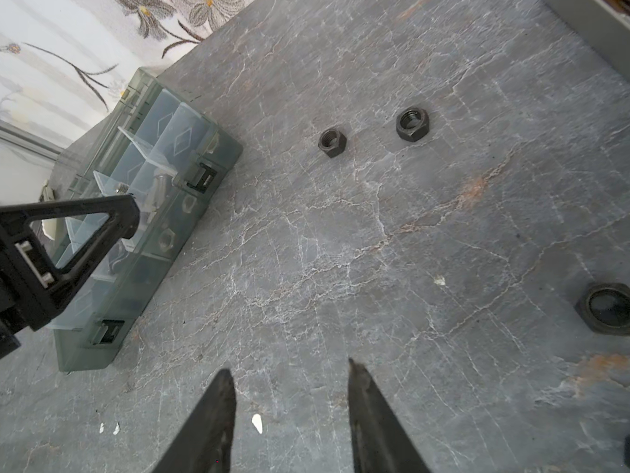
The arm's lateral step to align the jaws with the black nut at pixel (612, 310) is fifteen centimetres to the right.
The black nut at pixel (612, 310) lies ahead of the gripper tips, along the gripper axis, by four centimetres.
